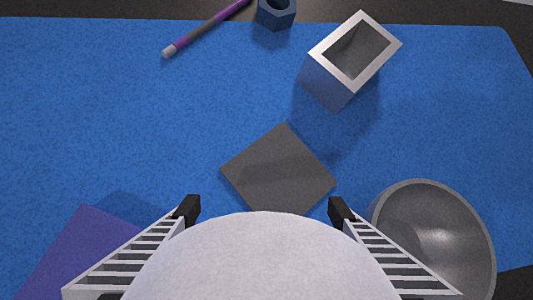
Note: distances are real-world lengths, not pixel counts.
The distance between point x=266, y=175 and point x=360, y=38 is 17.0 centimeters.
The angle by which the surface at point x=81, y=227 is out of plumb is 90 deg.
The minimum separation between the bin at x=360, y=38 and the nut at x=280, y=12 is 4.7 centimeters.
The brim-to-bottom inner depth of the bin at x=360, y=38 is 3.1 centimeters.
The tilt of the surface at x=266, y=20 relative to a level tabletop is 90 deg.
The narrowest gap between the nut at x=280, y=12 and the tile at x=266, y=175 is 10.5 centimeters.
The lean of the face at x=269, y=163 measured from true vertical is 90 deg.
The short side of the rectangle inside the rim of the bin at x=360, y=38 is 3.6 centimeters.
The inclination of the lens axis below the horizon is 68 deg.
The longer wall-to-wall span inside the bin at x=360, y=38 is 6.6 centimeters.
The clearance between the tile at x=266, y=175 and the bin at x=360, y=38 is 4.4 centimeters.
